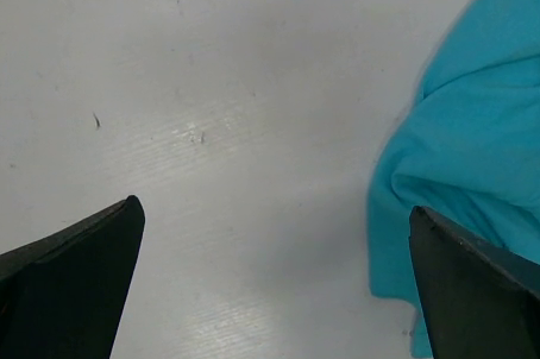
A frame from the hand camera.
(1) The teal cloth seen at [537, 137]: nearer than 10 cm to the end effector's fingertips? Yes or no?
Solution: No
